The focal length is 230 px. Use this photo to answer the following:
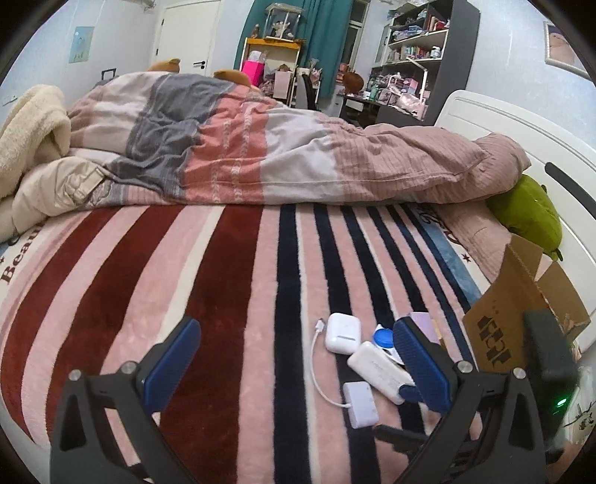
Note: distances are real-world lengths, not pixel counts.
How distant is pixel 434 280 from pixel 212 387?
398mm

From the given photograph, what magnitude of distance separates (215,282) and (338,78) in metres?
2.826

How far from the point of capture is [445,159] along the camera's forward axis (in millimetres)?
443

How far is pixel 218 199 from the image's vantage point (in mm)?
410

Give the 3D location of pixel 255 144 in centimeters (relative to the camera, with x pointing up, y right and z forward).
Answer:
(21.4, -8.2, 41.5)

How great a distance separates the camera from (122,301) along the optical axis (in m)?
0.213

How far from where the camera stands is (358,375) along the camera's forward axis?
0.720 ft

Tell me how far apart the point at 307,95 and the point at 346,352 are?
1902mm

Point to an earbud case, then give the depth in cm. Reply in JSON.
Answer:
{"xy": [343, 332], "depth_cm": 24.4}

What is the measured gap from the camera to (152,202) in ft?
1.196

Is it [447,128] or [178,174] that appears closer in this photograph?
[178,174]

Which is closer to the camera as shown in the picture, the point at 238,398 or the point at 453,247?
the point at 238,398

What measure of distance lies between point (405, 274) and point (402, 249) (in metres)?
0.078

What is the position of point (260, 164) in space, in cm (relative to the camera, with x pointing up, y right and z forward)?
(16.7, -6.9, 40.8)

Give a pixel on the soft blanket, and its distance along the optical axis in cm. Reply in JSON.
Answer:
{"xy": [224, 298], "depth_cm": 26.1}

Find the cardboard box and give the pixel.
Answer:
(517, 317)

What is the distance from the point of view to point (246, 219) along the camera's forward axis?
39.9 cm

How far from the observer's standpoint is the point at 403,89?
1506 mm

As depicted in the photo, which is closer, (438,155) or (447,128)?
(438,155)

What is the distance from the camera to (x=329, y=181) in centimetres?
44.2
